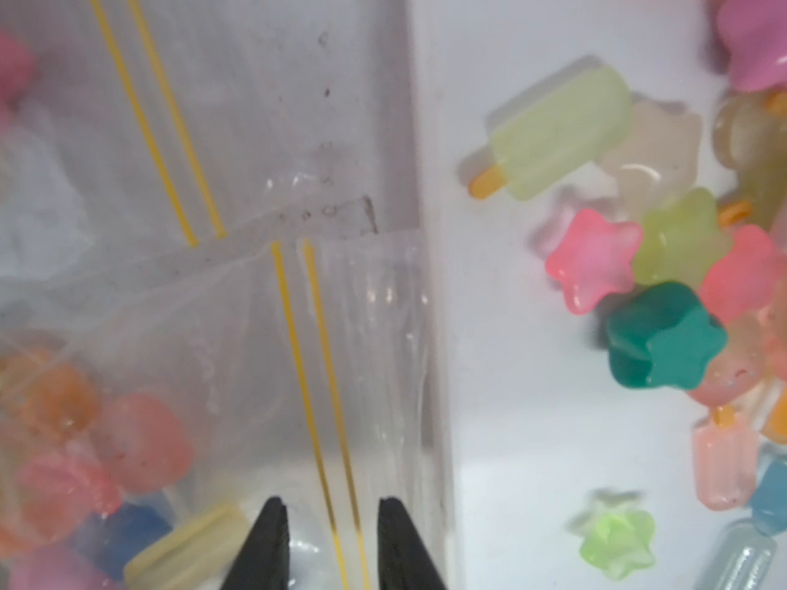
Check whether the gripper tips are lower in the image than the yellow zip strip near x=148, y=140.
Yes.
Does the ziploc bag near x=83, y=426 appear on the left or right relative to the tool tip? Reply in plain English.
Going by the photo, left.
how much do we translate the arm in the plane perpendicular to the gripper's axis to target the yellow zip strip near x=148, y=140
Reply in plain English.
I'd say 3.7 cm left and 7.5 cm up.
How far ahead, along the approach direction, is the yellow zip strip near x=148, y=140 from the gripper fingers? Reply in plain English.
Something like 2.0 cm.
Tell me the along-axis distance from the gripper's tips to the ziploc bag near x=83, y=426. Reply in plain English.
Something like 0.8 cm.
